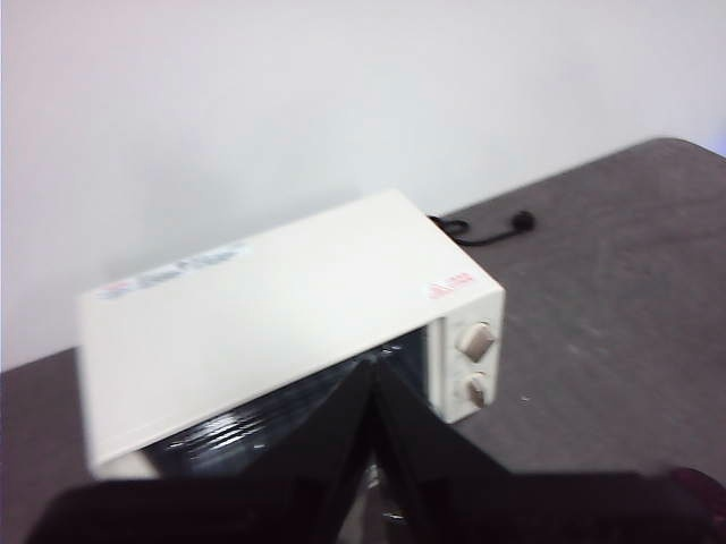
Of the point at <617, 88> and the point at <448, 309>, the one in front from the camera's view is the point at <448, 309>.
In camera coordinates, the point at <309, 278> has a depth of forty-nine centimetres.
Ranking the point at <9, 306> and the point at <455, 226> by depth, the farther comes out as the point at <455, 226>.
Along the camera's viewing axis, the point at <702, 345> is sixty-five centimetres out.
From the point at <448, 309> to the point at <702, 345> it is forty-one centimetres.
